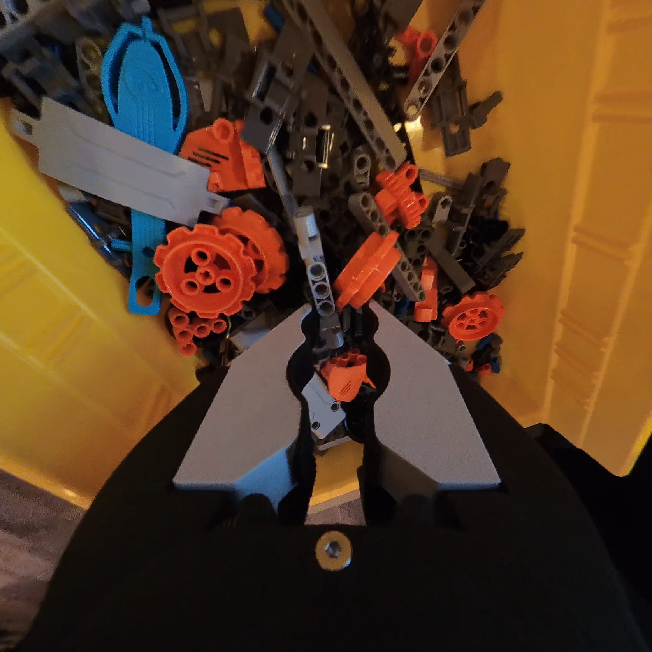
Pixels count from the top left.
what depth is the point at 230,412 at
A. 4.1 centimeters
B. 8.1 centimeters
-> B
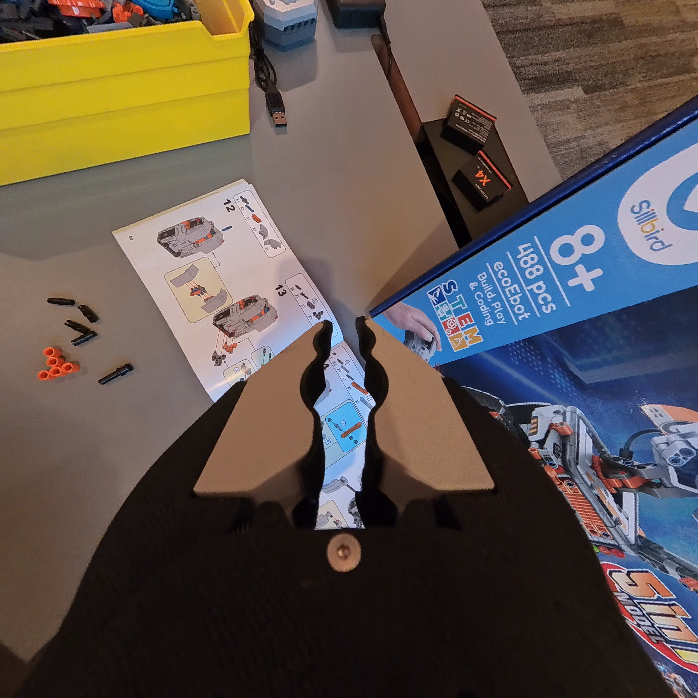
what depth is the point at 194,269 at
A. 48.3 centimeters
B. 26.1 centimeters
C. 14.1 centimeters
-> B
